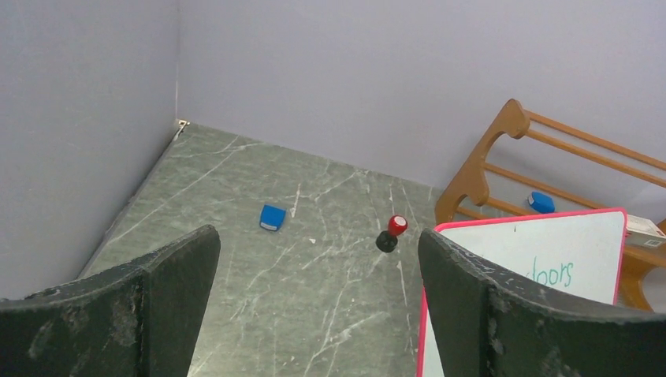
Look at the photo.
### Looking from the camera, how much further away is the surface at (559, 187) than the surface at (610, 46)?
0.211 meters

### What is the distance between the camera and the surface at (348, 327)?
0.543 meters

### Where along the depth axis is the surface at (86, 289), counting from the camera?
0.077 meters

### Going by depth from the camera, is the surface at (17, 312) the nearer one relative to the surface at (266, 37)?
yep

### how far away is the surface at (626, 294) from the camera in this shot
0.797 meters

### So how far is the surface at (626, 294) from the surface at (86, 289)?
1.066 meters

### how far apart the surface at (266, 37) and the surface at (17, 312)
0.717 meters

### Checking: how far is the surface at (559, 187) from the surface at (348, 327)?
0.698 meters

